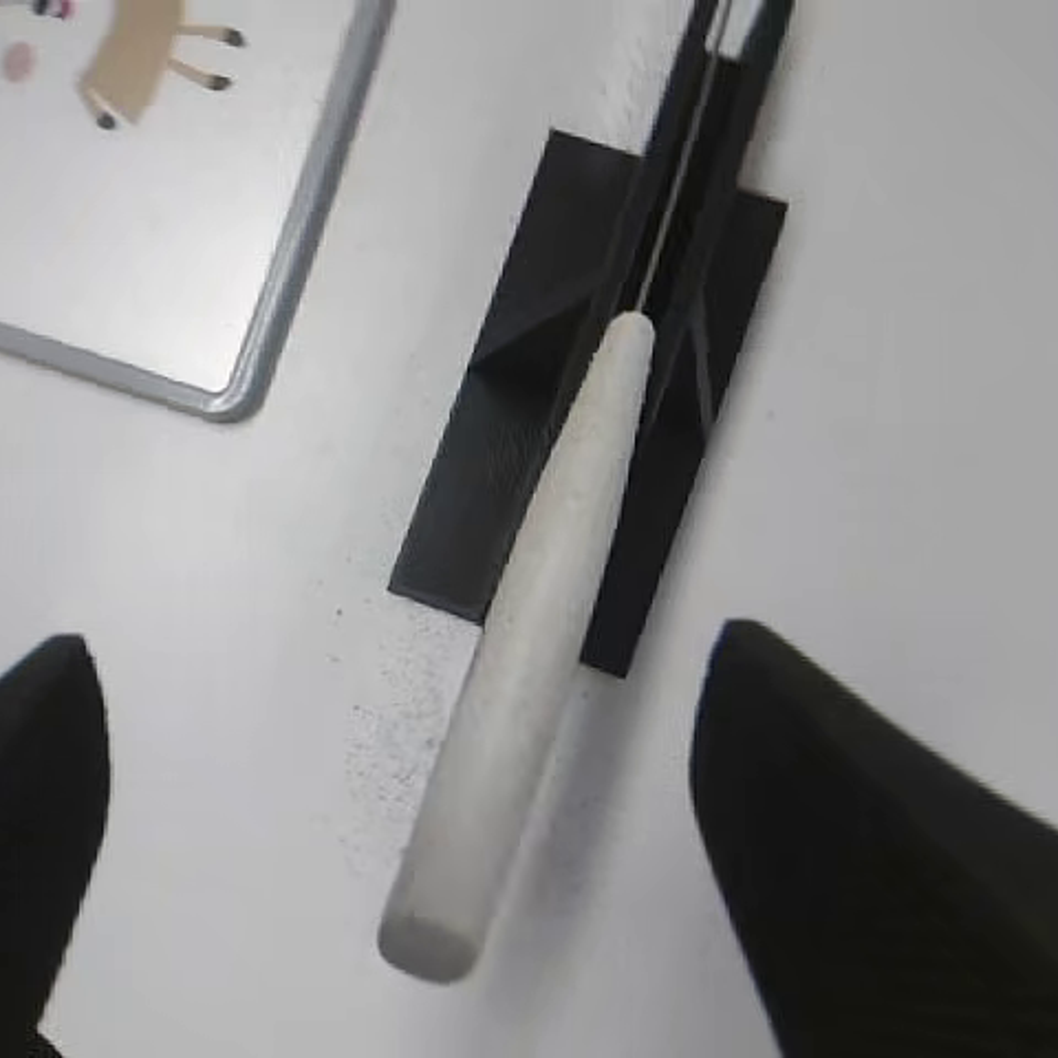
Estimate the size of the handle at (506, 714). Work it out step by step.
Actual size ≈ 13.0 cm
Endpoints: (418, 974), (643, 315)
Apparent size = √((643 - 418)² + (974 - 315)²) = 696 px
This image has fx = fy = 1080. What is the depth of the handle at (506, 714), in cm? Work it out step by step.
Distance from the camera = focal length × actual size / apparent size = 1080 × 13.0 / 696 = 20.2 cm
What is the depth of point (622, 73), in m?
0.359
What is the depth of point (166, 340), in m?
0.352
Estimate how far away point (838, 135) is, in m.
0.354
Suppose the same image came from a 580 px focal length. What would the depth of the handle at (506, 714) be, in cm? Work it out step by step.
Distance from the camera = focal length × actual size / apparent size = 580 × 13.0 / 696 = 10.8 cm
